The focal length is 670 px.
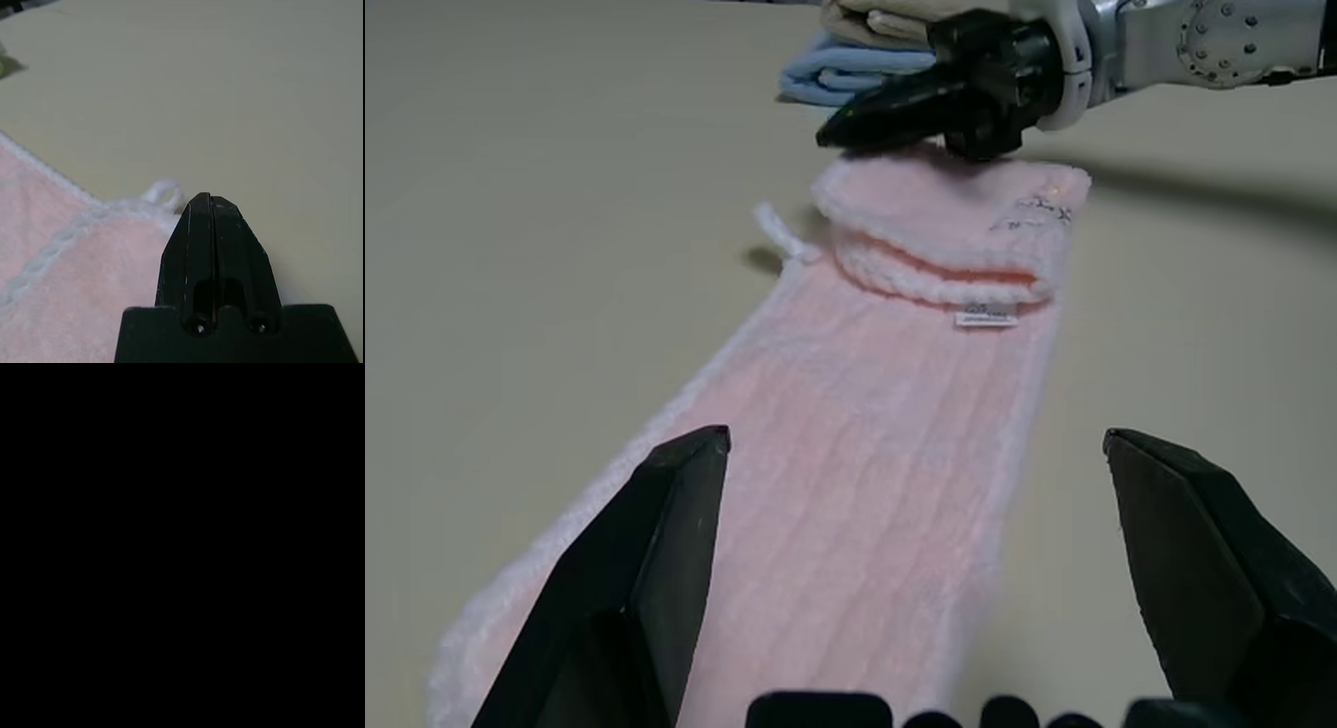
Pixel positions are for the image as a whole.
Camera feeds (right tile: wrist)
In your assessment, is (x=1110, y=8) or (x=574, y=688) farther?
(x=1110, y=8)

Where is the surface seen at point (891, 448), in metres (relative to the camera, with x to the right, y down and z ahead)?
(0.014, 0.029, 0.223)

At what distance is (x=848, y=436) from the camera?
22.7 centimetres

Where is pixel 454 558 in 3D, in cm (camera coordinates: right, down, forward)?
(-12.1, 6.0, 20.2)

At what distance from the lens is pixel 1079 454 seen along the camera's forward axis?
234 millimetres

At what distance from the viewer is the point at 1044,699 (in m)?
0.167

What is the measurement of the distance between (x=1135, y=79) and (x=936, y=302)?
18.3 centimetres

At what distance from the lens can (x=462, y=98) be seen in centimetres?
56.1

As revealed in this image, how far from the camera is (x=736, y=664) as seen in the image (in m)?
0.166

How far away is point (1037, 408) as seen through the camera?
25.2cm

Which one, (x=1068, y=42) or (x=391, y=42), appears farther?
(x=391, y=42)

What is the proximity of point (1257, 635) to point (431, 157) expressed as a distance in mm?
537

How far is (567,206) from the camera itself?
396 millimetres

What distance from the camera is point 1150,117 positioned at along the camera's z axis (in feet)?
1.653

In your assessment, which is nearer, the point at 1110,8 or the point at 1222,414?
the point at 1222,414

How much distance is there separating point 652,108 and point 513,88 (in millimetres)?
144

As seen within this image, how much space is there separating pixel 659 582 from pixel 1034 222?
0.279 m

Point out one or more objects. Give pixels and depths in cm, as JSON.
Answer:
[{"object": "cloth", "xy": [872, 478], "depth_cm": 21.2}, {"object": "white tag", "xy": [989, 319], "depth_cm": 28.3}]
